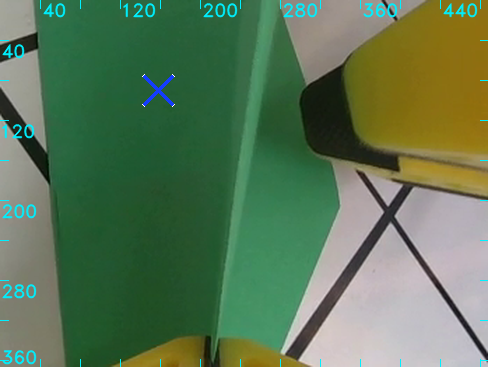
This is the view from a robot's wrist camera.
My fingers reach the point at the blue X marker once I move 1.4 cm left, 2.5 cm up and 6.8 cm forward.
